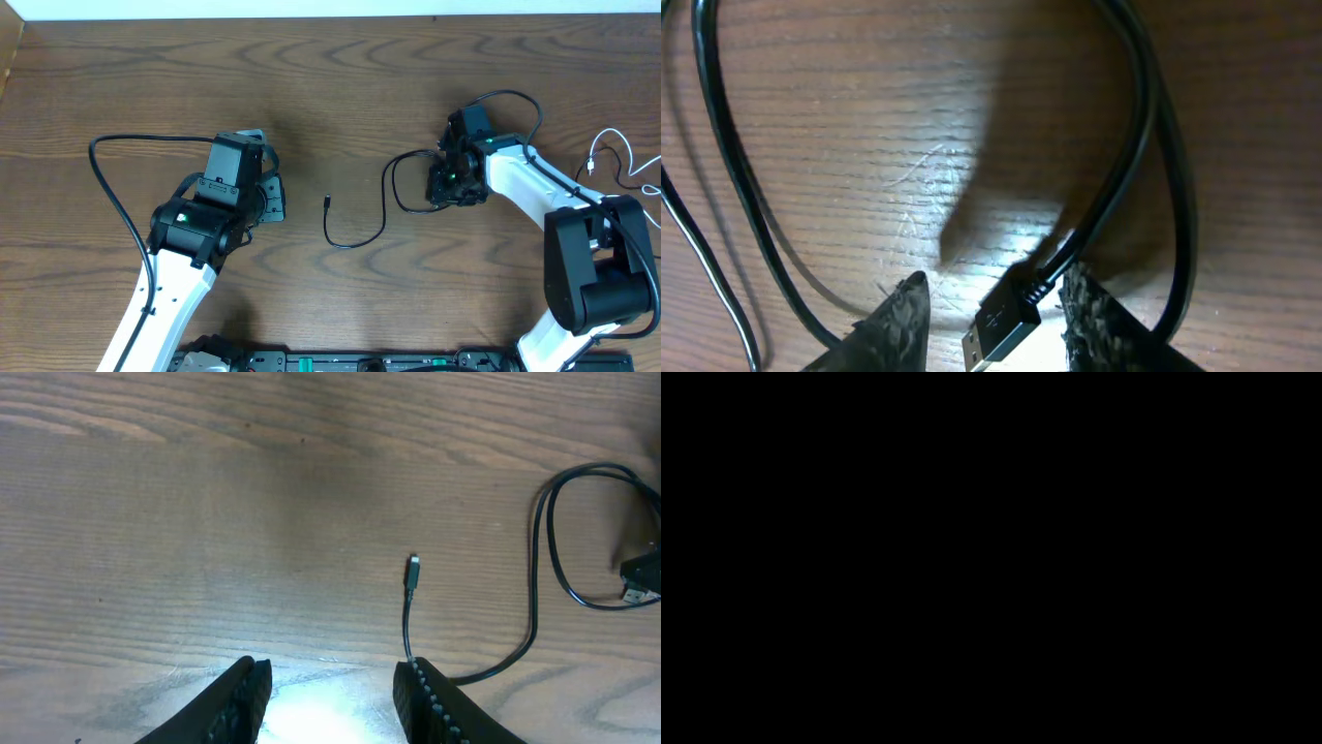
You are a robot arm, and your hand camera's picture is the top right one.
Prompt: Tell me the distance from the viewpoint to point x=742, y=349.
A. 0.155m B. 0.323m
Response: A. 0.155m

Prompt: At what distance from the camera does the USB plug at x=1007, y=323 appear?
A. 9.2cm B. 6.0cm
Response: A. 9.2cm

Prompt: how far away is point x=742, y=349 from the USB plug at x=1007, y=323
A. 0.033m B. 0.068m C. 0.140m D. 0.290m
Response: C. 0.140m

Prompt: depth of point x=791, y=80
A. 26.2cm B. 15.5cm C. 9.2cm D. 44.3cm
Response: C. 9.2cm

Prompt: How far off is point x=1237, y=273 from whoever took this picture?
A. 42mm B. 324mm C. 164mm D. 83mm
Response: D. 83mm

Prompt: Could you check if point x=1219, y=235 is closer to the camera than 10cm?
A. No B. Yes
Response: B. Yes

